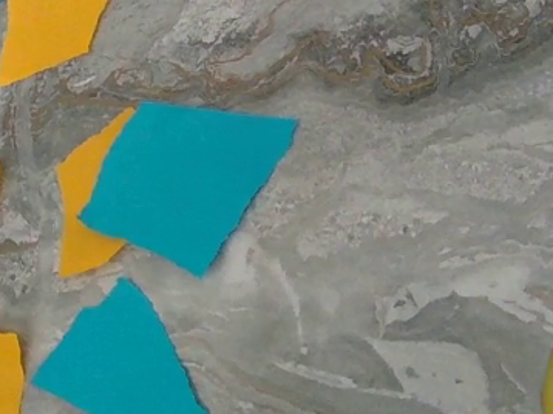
| the paper scraps at (186,179) left or right of hand | left |
